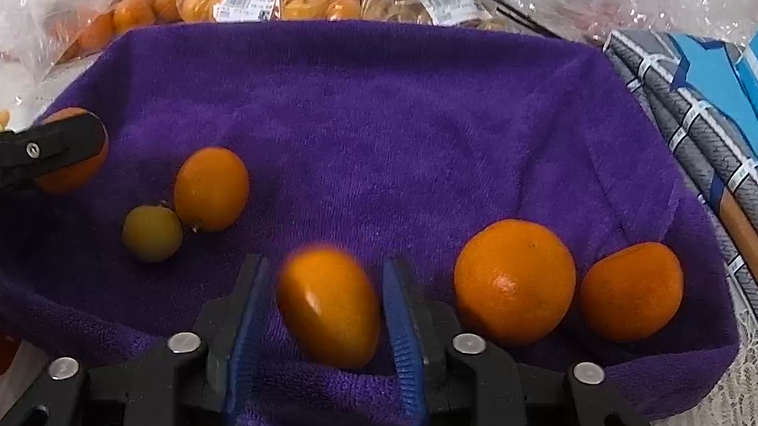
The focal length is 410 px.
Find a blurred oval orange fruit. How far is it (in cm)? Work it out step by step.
Position in the image: (329, 304)
Edges: (290, 333), (372, 284)
Apparent size = √((372 − 290)² + (333 − 284)²) = 96 px
Actual size ≈ 2.9 cm
Distance = focal length × actual size ÷ apparent size = 410 × 2.9 ÷ 96 = 12.4 cm
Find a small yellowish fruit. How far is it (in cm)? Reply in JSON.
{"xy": [152, 232], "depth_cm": 15.0}
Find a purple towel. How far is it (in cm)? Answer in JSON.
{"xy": [384, 123], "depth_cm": 21.6}
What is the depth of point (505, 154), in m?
0.186
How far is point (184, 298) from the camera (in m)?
0.147
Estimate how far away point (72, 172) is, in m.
0.141
